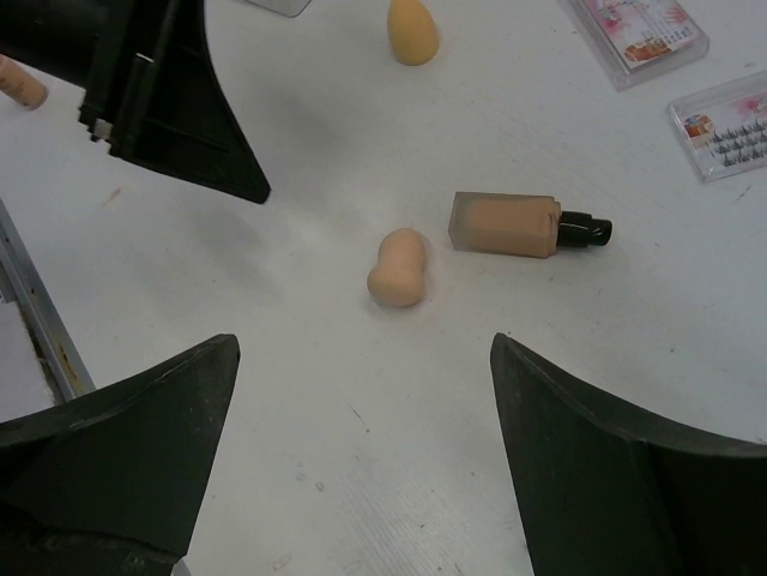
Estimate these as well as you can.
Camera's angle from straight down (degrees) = 27
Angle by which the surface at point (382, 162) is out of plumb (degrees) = 90
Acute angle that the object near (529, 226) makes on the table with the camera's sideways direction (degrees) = 15
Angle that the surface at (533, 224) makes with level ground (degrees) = 4
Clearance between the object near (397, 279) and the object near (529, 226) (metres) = 0.018
